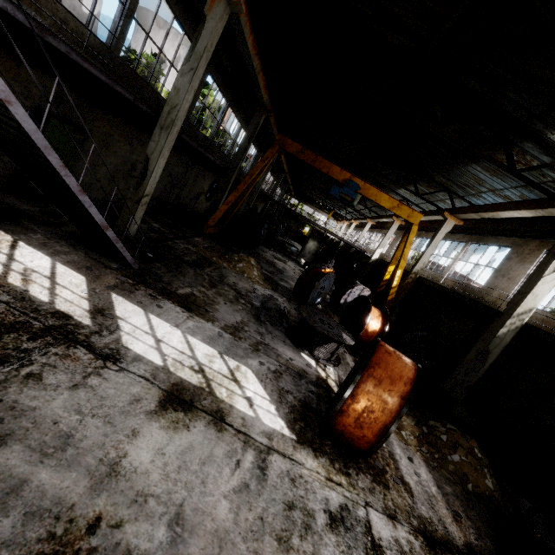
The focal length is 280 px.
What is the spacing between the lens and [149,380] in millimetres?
4383

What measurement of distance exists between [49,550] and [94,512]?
372 millimetres

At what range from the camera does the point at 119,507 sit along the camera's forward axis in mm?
2744

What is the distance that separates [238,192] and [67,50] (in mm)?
10341

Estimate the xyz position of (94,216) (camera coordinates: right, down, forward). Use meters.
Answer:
(-3.35, -1.12, 5.07)

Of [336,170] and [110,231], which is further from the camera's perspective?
[336,170]

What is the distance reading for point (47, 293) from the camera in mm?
4961

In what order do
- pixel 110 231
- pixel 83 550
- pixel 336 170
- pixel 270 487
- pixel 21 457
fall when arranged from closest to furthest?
pixel 83 550
pixel 21 457
pixel 270 487
pixel 110 231
pixel 336 170

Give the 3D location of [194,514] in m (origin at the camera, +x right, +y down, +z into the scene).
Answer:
(-0.90, 2.59, 3.03)

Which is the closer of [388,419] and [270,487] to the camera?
[270,487]

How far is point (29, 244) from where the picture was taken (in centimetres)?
609

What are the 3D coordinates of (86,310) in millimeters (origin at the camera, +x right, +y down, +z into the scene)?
(-3515, 598, 5102)

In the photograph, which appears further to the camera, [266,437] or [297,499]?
[266,437]

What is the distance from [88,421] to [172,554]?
5.60 feet

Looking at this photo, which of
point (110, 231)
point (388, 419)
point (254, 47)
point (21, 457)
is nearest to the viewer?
point (21, 457)

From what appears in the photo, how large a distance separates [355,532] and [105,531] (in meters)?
3.18

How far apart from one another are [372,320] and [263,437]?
708cm

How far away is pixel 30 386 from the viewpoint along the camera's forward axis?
3361mm

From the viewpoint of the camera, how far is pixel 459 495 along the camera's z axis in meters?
5.86

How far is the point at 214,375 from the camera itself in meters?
5.29

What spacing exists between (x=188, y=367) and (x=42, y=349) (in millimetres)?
2167

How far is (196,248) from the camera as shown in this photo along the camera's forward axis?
12555mm

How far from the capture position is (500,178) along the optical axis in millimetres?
12930
